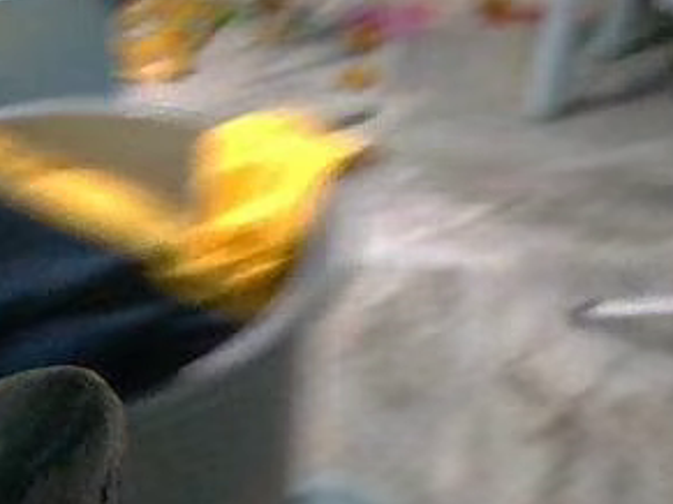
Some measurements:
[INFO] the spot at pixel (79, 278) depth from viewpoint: 40.6 centimetres
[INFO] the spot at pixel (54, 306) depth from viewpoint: 38.4 centimetres
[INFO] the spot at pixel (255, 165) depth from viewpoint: 58.1 centimetres
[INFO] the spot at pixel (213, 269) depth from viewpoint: 51.1 centimetres
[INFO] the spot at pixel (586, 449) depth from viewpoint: 117.6 centimetres
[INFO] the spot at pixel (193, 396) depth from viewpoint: 40.2 centimetres
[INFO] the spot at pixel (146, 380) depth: 39.4 centimetres
